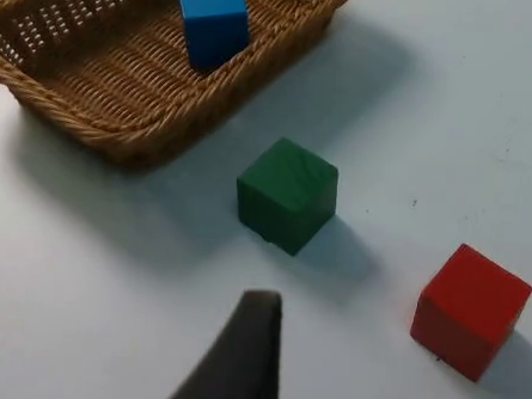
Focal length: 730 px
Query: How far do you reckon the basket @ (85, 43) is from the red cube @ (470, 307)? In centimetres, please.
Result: It comes to 39.2 centimetres.
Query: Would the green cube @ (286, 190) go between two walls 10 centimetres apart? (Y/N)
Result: Y
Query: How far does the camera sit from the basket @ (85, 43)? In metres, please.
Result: It's 0.622 metres away.
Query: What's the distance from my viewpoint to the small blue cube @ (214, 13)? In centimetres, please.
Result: The small blue cube @ (214, 13) sits about 57.0 centimetres away.
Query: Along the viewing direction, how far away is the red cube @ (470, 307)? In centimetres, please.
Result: It's roughly 42.2 centimetres from the lens.
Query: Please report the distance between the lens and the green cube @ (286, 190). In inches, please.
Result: That's 18.7 inches.
